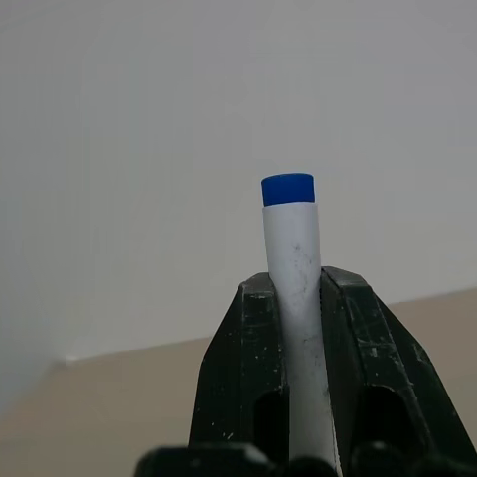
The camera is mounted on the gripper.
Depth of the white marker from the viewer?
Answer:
roughly 8.9 cm
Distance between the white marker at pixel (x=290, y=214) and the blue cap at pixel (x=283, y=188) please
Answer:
roughly 0.6 cm
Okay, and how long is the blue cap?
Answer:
roughly 1.2 cm
